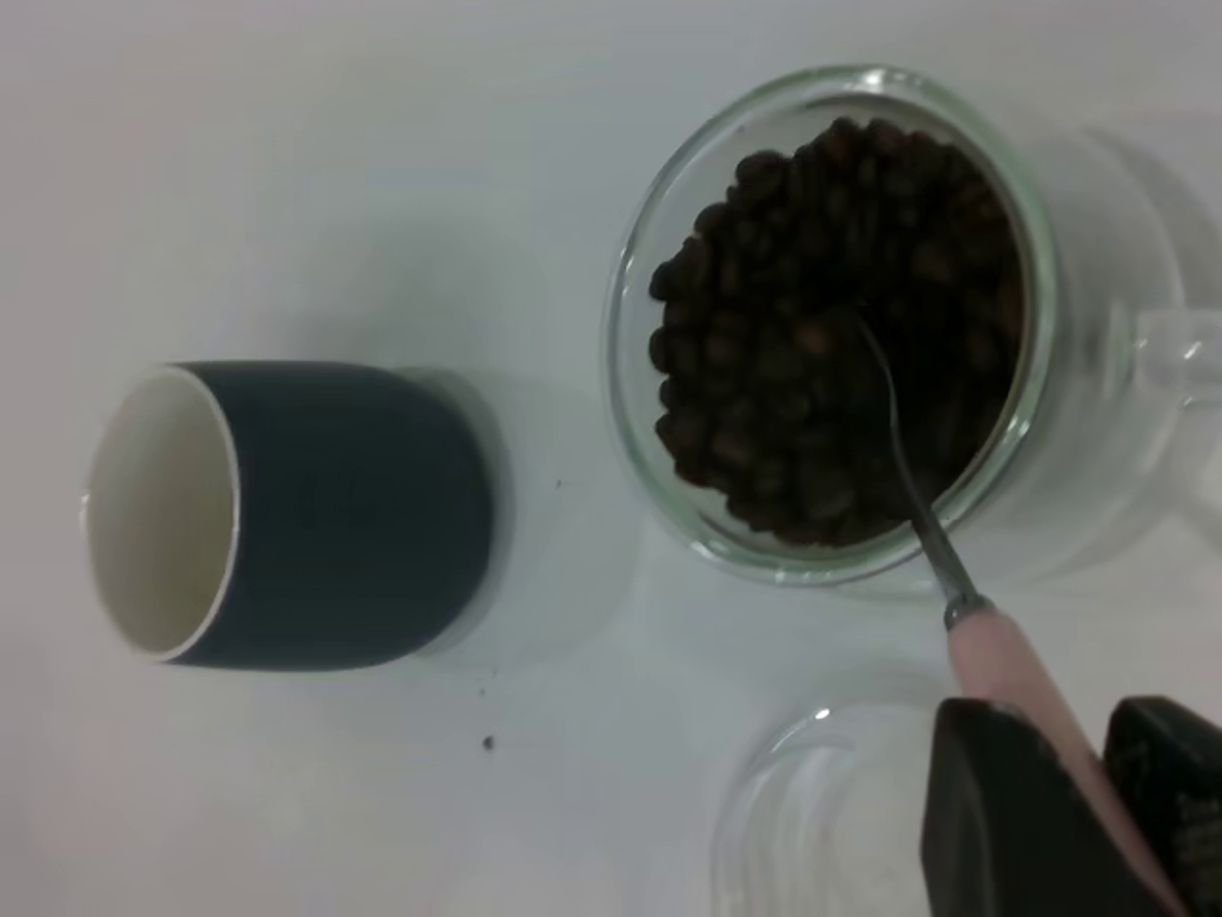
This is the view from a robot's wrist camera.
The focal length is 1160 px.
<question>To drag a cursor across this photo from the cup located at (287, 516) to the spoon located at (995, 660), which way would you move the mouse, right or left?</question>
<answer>right</answer>
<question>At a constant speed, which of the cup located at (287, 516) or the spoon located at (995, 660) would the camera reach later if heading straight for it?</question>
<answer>the cup</answer>
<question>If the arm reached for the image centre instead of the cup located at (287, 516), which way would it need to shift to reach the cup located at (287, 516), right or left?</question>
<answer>left</answer>
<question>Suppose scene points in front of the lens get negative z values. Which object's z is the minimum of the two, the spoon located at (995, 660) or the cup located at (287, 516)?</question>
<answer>the cup</answer>
